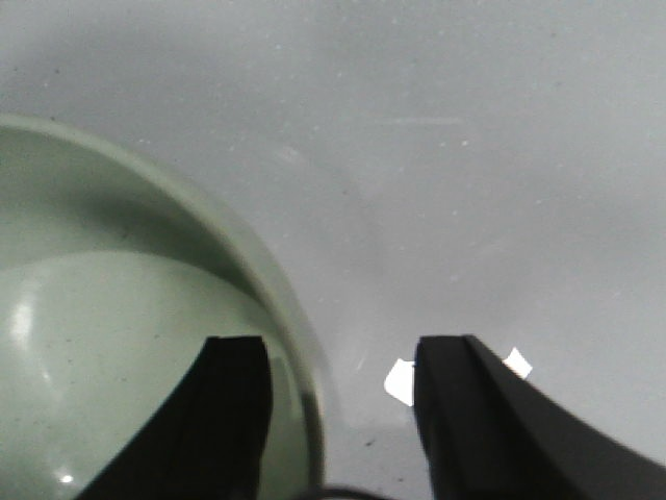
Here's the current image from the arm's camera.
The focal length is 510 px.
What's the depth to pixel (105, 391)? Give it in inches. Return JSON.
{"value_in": 6.2}
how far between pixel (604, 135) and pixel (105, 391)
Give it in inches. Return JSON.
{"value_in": 6.3}
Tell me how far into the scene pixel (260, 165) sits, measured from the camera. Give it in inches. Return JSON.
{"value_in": 5.8}
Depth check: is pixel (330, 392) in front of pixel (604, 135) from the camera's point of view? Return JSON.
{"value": false}
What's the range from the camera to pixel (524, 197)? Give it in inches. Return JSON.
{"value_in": 5.5}
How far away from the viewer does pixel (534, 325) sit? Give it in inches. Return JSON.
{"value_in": 5.7}
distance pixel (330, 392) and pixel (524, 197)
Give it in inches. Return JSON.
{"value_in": 3.2}
